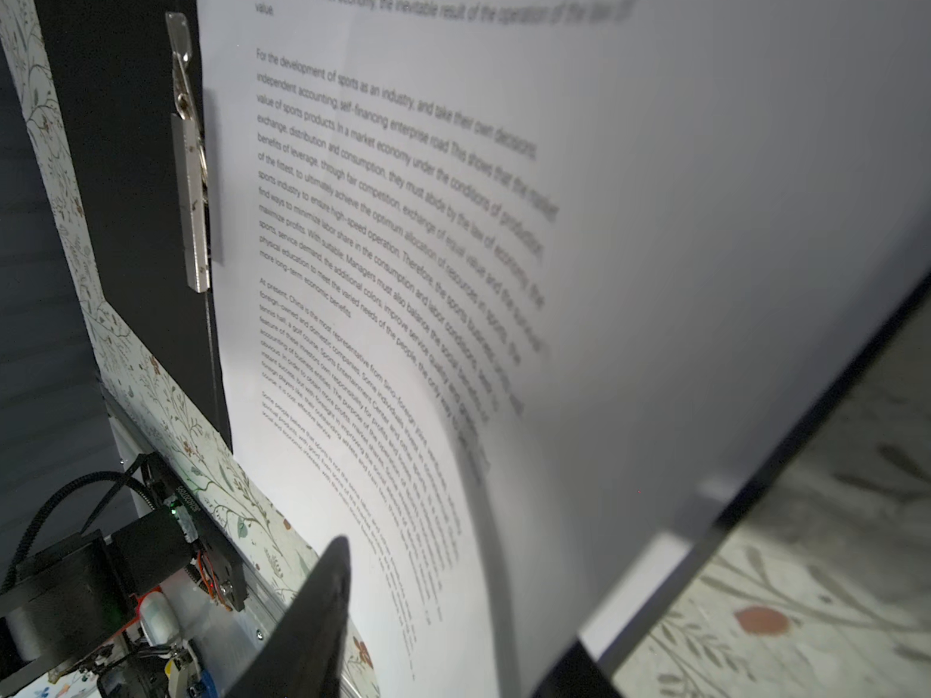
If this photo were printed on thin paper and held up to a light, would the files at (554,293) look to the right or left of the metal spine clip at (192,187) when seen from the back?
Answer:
left
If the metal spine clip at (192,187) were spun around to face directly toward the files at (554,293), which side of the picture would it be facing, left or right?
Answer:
right
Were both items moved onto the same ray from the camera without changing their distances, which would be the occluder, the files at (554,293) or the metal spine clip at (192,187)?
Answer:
the files
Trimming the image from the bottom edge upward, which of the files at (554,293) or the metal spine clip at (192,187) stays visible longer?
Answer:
the metal spine clip
